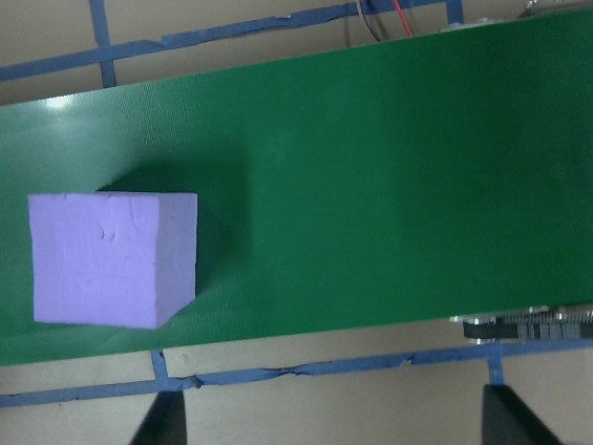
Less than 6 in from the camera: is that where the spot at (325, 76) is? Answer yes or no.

No.

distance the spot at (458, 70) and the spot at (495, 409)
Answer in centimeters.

Straight line: 17.9 cm.

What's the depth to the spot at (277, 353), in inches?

About 13.8 in.

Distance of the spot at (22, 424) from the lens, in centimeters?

I'd estimate 37.3 cm.

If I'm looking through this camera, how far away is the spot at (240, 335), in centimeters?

I'd say 27.3 cm.

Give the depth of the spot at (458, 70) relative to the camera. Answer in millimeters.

253 mm or so.

